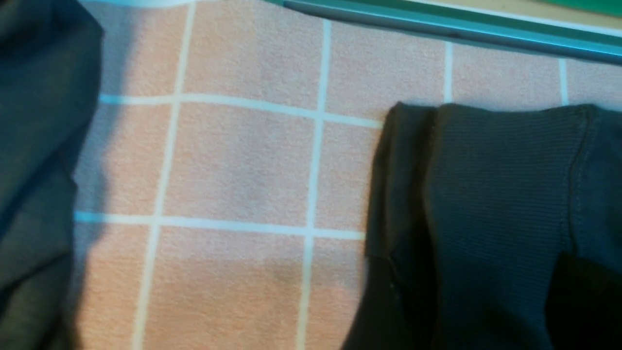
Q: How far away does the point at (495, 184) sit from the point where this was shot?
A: 0.130 m
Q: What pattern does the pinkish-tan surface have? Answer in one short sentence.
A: It has a grid of pale lines forming large squares.
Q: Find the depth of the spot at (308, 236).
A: 0.139 m
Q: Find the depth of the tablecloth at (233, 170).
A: 0.139 m
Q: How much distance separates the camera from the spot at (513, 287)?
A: 0.122 m
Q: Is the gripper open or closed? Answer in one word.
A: Unclear
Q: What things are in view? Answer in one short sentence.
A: There is dark fabric on the left and right, a patterned surface beneath, and a green edge along the top.
